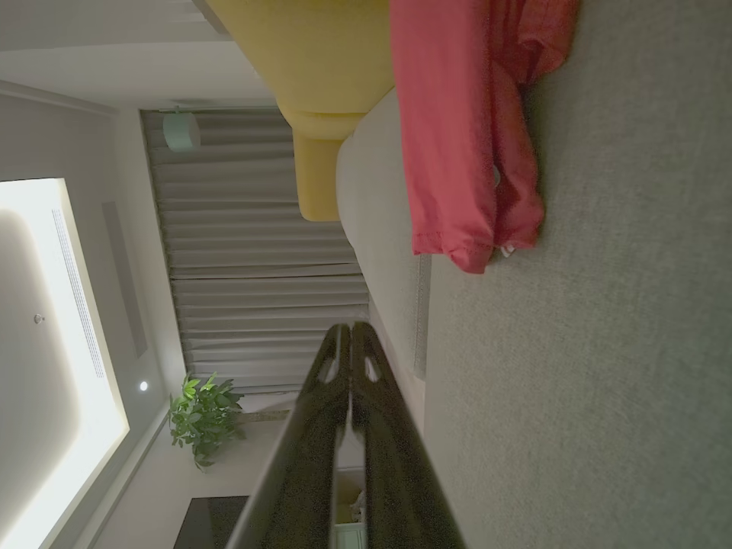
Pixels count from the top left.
In this image, the depth of point (337, 95) is roughly one hundred seven centimetres.
In this image, the depth of point (49, 236) is roughly two hundred sixty centimetres.
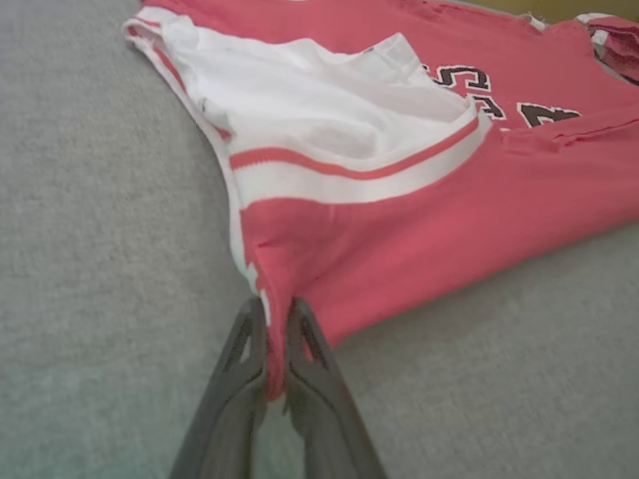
In this image, the depth of point (481, 338) is roughly fifteen centimetres.
In this image, the depth of point (579, 175) is roughly twenty-three centimetres.
